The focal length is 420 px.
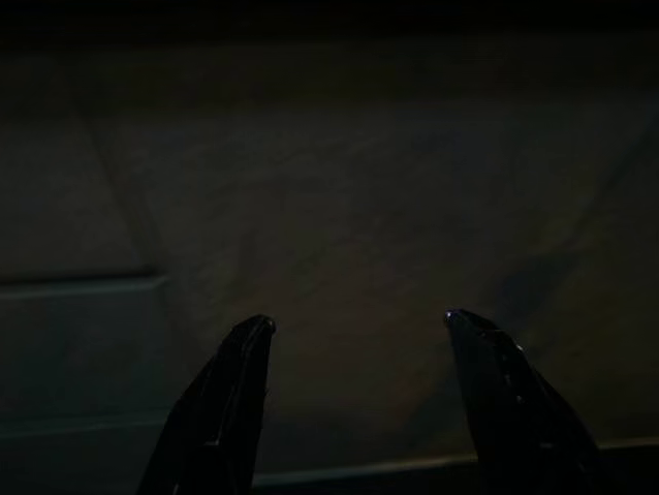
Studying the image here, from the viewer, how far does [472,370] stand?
98 mm

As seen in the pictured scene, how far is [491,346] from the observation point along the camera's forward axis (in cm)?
9.0

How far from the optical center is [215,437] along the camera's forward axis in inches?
2.77

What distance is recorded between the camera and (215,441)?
0.070 m

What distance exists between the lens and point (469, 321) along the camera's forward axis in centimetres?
10.3

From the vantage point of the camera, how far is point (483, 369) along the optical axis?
0.301ft
